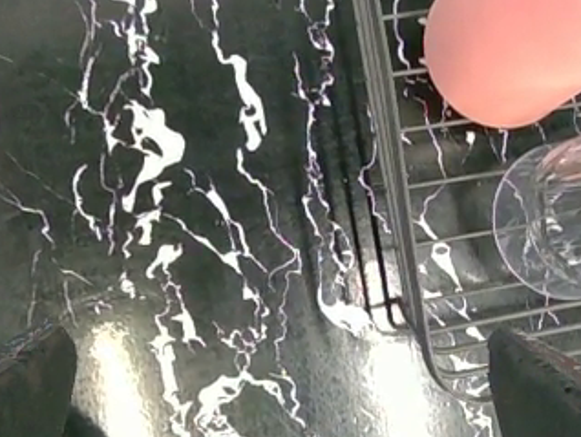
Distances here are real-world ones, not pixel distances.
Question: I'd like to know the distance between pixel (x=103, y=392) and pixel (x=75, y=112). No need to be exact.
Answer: 6 in.

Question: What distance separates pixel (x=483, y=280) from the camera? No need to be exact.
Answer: 16 in.

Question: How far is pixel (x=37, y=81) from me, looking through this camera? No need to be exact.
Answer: 15 in.

